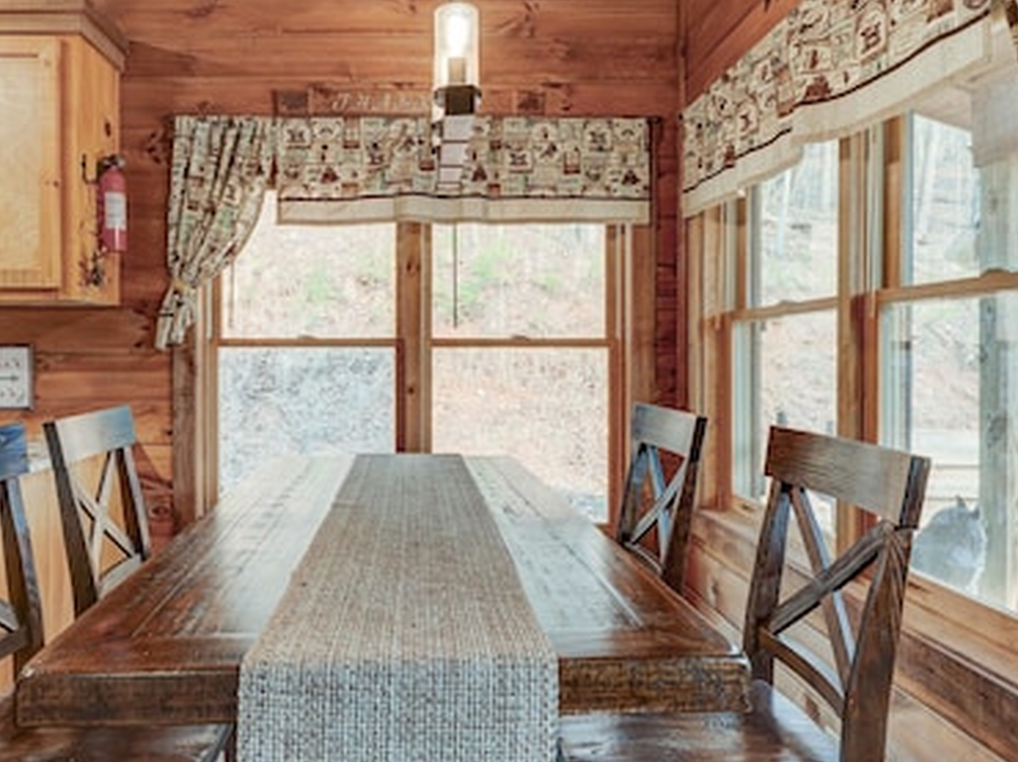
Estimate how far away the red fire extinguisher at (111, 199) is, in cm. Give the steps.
Opposite edges: (111, 156), (113, 254)
True span ≈ 32.4 cm
Apparent span = √((113 - 111)² + (254 - 156)²) = 98 px
Focal length ≈ 890 px
Distance = focal length · true span / apparent span = 890 · 32.4 / 98 = 294.2 cm
